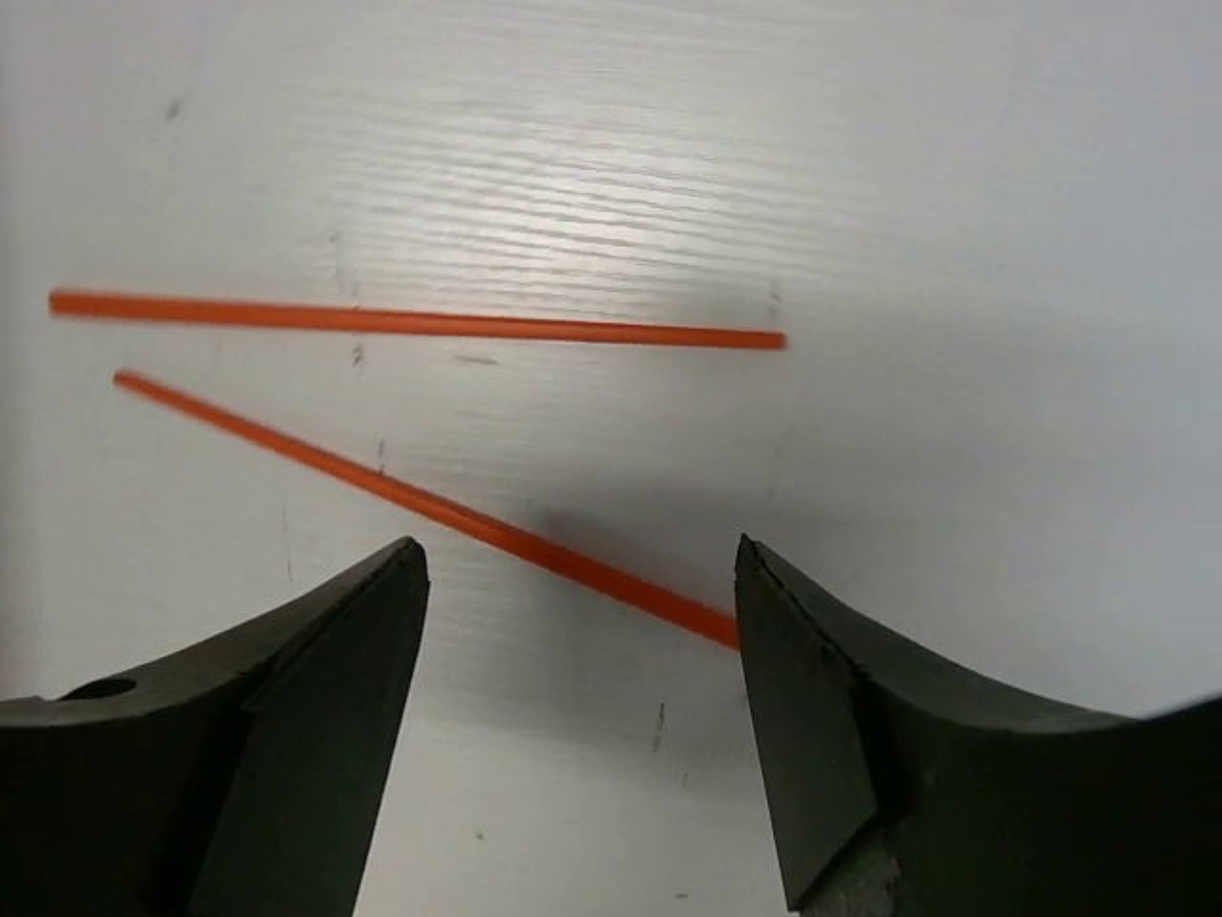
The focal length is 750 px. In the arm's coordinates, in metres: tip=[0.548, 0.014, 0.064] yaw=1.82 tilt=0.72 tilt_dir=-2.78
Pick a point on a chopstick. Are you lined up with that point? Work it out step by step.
Chopstick: pixel (83, 304)
Spot straight below the gripper: (605, 502)
Offset right in the picture ≈ -0.140 m
Offset up in the picture ≈ 0.050 m
Picture right, in the arm's axes = (cos(yaw), sin(yaw)) = (cos(1.82), sin(1.82)) = (-0.247, 0.969)
Picture up, in the arm's axes = (-sin(yaw), cos(yaw)) = (-0.969, -0.247)
Move = offset right × picture right + offset up × picture up = -0.140 × (-0.247, 0.969) + 0.050 × (-0.969, -0.247) = (-0.014, -0.148) m
Goal = tip + move = (0.548, 0.014) + (-0.014, -0.148) = (0.534, -0.134) m
Length of the move = √((-0.014)² + (-0.148)²) = 0.149 m
Lined up (within 0.02 m)? 0.149 ≥ 0.02, so no
